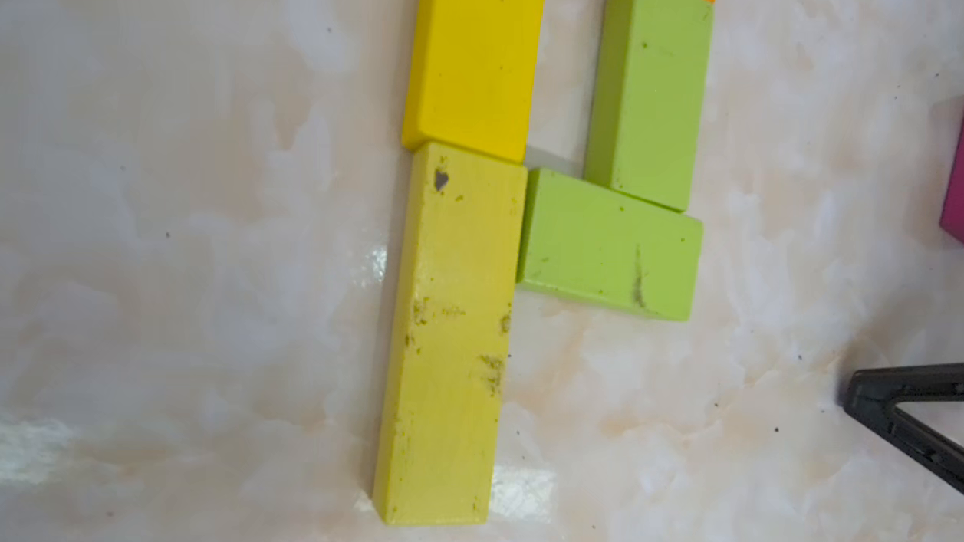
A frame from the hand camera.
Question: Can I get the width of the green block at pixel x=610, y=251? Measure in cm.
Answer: Approx. 3.0 cm

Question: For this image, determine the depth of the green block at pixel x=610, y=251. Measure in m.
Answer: Approx. 0.146 m

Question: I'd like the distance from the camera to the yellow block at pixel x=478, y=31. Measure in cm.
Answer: Approx. 12.7 cm

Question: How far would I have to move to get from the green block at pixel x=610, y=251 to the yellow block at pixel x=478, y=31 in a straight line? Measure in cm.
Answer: Approx. 6.5 cm

